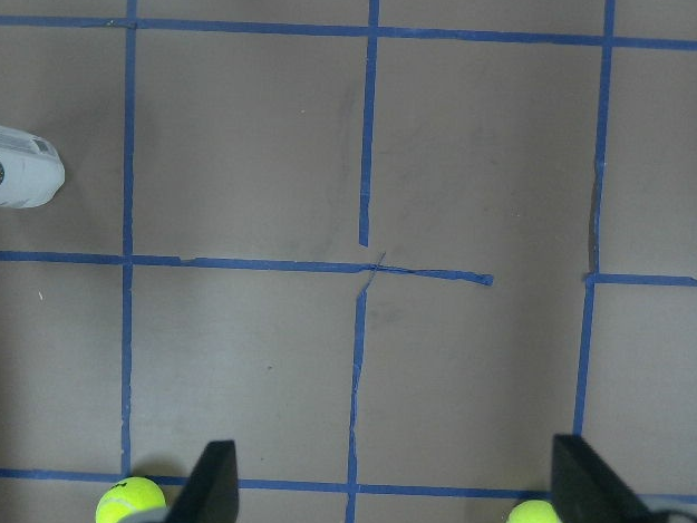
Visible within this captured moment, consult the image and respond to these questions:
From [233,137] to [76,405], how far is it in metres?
0.329

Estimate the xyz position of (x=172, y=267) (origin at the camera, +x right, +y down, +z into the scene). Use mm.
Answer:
(-183, 6, 538)

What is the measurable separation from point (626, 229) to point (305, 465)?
1.370 feet

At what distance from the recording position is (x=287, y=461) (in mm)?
554

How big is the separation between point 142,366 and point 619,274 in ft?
1.666

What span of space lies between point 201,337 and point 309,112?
0.258m

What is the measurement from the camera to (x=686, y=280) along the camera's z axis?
0.534 m

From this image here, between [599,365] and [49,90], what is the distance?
633mm

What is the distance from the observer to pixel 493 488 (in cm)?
55.5

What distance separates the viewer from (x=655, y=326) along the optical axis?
0.539m

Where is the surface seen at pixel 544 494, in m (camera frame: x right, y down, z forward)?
(0.211, 0.251, 0.555)

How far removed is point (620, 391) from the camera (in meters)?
0.545

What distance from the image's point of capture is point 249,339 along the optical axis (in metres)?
0.544

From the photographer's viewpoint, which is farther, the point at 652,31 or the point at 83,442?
the point at 83,442

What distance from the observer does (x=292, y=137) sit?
0.526 meters

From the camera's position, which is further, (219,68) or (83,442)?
(83,442)

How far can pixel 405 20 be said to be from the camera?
20.29 inches

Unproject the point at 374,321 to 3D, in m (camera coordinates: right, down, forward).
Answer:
(0.027, 0.063, 0.541)

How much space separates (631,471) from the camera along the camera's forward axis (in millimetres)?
552

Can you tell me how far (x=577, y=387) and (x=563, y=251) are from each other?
14.5 cm
